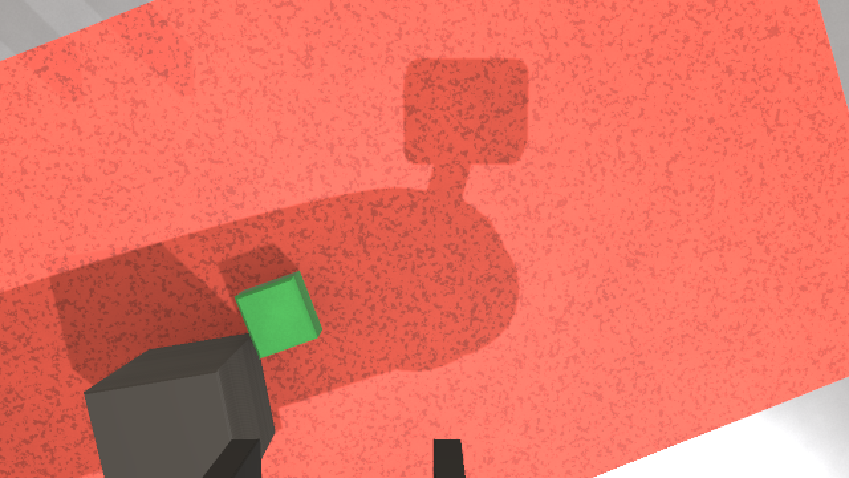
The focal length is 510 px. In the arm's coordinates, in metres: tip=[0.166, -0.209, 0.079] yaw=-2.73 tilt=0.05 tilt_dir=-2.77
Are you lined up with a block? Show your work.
Block: pixel (279, 314)
Spot straight below the gripper: (375, 326)
Gap right in the picture ≈ -0.042 m
Gap up in the picture ≈ 0.012 m
Picture right, in the arm's axes = (cos(yaw), sin(yaw)) = (cos(-2.73), sin(-2.73)) = (-0.916, -0.400)
Picture up, in the arm's axes = (-sin(yaw), cos(yaw)) = (0.400, -0.916)
Move = gap right × picture right + gap up × picture up = -0.042 × (-0.916, -0.400) + 0.012 × (0.400, -0.916) = (0.043, 0.006) m
Target = tip + move = (0.166, -0.209) + (0.043, 0.006) = (0.209, -0.203) m
Distance to move = √(0.043² + 0.006²) = 0.043 m
Lined up (within 0.02 m)? 0.043 ≥ 0.02, so no
